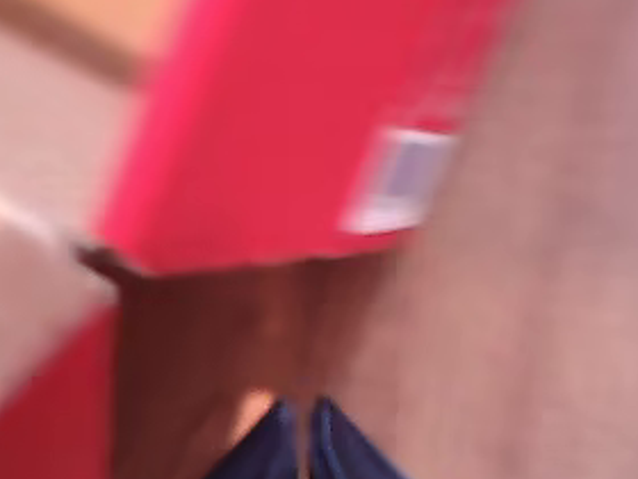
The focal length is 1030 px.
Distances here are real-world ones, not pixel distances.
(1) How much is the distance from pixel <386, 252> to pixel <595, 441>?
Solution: The Euclidean distance from pixel <386, 252> to pixel <595, 441> measures 2.2 in.
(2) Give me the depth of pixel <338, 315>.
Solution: The depth at pixel <338, 315> is 8.8 in.
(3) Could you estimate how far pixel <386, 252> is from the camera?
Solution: From the viewpoint of this photo, pixel <386, 252> is 8.6 in away.
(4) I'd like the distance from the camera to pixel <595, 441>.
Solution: From where the picture was taken, pixel <595, 441> is about 8.0 in away.
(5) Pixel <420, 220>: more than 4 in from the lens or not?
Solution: yes
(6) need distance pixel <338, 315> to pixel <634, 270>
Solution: The distance separating pixel <338, 315> and pixel <634, 270> is roughly 2.4 in.
